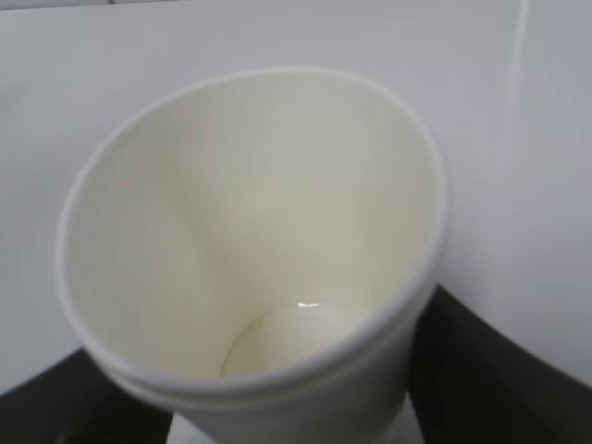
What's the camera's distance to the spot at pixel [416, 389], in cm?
10.1

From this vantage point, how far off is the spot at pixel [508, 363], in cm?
7.5

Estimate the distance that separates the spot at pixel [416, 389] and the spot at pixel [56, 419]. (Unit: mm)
72

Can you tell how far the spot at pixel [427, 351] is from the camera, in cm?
9.4

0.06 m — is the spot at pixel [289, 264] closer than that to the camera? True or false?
False

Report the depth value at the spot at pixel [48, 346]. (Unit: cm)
16.8

